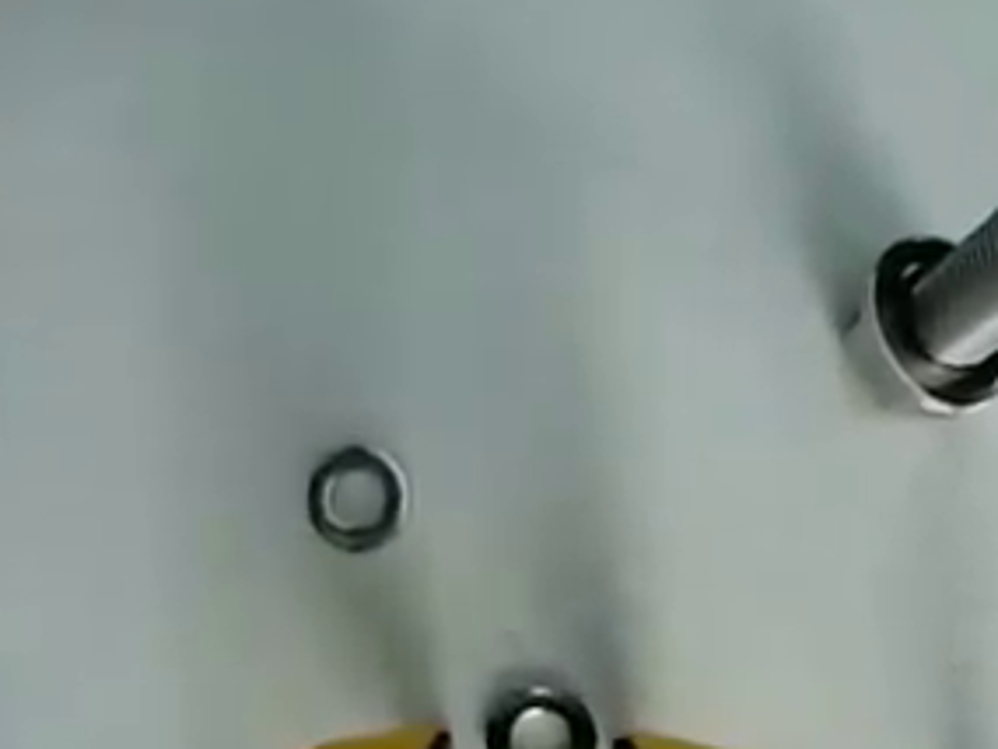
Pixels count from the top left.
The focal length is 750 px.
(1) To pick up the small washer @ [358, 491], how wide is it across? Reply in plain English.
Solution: A grasp on the small washer @ [358, 491] requires a jaw opening of about 1.8 centimetres.
